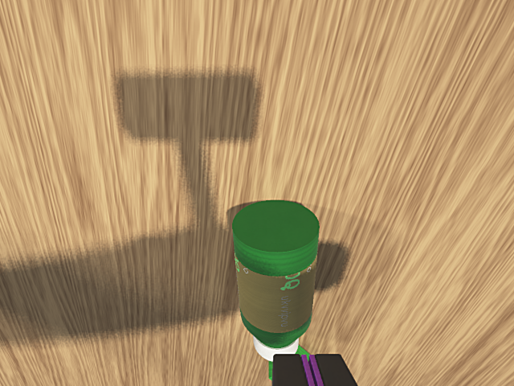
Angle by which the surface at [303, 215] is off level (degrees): 90
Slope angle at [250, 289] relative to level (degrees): 37
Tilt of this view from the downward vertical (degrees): 31
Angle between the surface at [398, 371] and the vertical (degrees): 90
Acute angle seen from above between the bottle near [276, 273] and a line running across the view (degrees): 88
